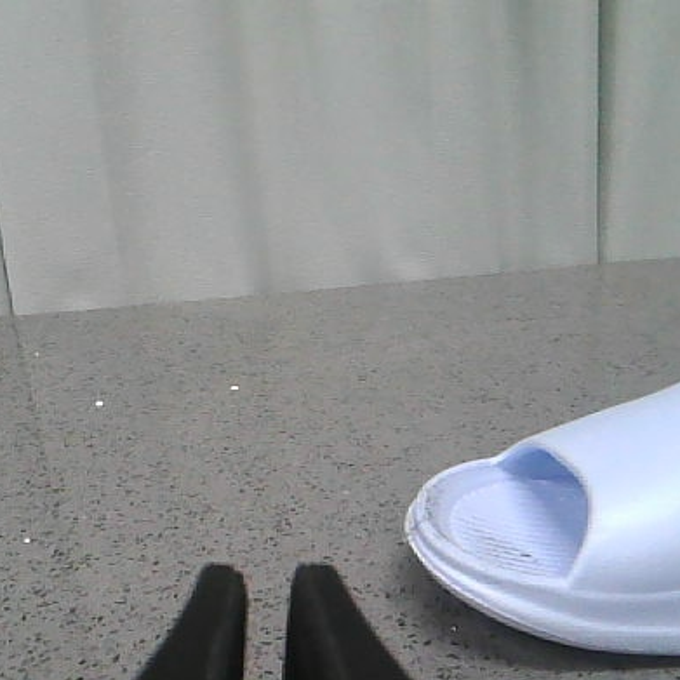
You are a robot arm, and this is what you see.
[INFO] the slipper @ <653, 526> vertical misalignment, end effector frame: 47 millimeters down
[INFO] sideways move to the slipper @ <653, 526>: 107 millimeters to the right
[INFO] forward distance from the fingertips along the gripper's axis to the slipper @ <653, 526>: 108 millimeters
